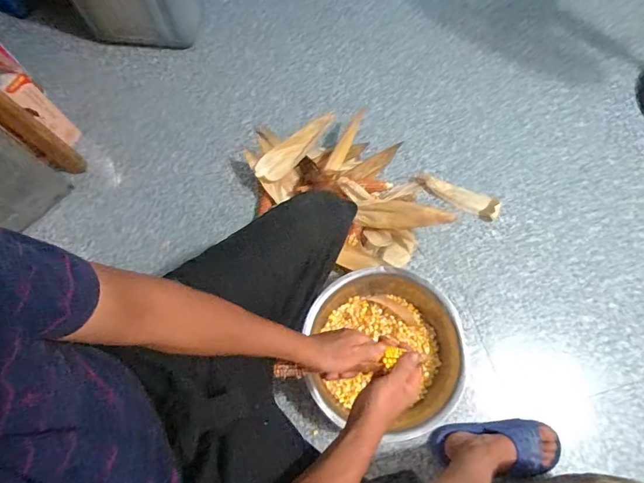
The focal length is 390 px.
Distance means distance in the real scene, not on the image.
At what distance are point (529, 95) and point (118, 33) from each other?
1.217 meters

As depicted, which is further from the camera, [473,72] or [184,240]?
[473,72]

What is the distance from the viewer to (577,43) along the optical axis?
114.3cm

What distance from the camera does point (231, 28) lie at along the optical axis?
120.2cm

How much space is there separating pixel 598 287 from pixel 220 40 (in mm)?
1237

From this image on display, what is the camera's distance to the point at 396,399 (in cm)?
51.5

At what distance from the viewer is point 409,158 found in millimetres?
1048

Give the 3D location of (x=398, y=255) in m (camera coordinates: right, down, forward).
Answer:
(0.187, 0.035, 0.949)

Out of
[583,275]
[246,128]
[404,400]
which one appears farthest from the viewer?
[246,128]

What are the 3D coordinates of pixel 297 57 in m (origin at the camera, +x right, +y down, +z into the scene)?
(-0.073, -0.558, 1.174)

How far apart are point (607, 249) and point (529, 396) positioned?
0.412 m

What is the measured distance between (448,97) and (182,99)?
757 mm

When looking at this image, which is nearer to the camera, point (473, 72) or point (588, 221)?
point (588, 221)

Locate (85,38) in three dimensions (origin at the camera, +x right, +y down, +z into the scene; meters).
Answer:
(-0.693, -0.593, 1.136)

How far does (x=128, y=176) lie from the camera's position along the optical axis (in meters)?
1.029

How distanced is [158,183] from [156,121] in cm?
18.9

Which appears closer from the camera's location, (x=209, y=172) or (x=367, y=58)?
(x=209, y=172)

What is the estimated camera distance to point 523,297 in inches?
36.09

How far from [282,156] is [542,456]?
869 millimetres

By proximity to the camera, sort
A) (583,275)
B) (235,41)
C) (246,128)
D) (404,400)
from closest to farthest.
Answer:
1. (404,400)
2. (583,275)
3. (246,128)
4. (235,41)

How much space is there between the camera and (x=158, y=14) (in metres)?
1.121

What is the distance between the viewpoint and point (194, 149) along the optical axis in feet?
3.483

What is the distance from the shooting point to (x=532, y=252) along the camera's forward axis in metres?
0.954
